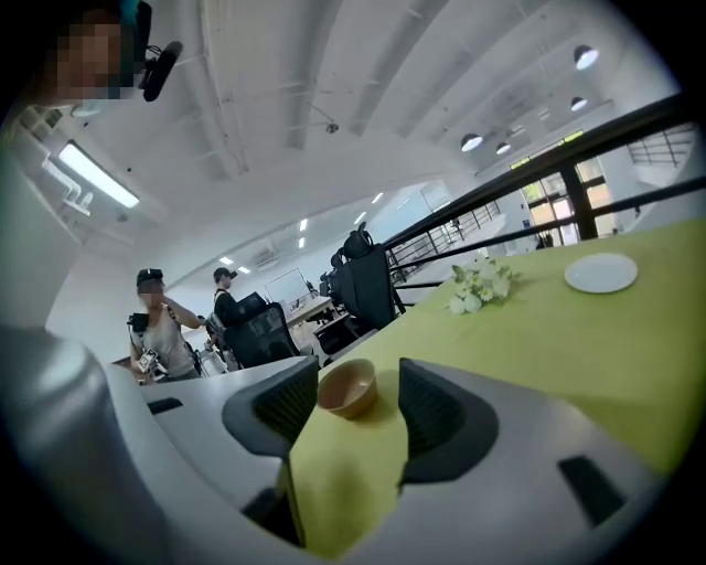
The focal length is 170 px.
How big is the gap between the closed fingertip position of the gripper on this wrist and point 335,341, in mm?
1225

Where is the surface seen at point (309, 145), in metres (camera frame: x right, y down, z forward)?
(-0.902, -2.666, 2.682)

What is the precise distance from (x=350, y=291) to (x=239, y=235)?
221.3cm

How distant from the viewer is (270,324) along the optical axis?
3.815 ft

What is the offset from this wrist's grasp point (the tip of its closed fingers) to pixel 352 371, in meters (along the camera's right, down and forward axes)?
(0.001, 0.122, 0.191)

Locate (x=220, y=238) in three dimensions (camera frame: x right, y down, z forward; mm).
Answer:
(-2205, -680, 2237)

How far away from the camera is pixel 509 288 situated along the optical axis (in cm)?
29.0

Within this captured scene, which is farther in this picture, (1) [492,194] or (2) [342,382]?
(1) [492,194]

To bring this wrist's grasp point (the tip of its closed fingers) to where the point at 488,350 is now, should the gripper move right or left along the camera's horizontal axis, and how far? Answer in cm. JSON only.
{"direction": "right", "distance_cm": 21.6}

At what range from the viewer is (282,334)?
1.158 meters

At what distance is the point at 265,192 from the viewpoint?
2.515 meters

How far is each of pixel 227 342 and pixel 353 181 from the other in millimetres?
3353

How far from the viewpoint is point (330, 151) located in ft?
9.581

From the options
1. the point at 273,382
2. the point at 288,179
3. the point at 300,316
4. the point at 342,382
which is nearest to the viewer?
the point at 273,382

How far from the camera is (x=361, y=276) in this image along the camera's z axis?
108.0 cm

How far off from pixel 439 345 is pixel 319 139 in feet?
12.664

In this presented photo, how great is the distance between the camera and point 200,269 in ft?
7.008

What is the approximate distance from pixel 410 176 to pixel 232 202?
387.4cm

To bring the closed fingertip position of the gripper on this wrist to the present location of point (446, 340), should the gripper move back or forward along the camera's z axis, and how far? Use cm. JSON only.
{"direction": "forward", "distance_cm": 18.6}

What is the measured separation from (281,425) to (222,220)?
10.747 feet

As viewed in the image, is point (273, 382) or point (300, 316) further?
point (300, 316)

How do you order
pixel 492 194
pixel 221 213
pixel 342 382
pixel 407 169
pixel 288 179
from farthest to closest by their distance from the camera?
pixel 407 169
pixel 288 179
pixel 221 213
pixel 492 194
pixel 342 382

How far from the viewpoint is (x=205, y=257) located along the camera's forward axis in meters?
2.136

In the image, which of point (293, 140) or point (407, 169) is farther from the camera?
point (407, 169)

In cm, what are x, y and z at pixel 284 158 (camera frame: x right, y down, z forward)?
(-136.2, -233.9, 262.2)

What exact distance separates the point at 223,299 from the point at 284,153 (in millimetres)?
3006

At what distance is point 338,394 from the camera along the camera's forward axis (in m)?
0.271
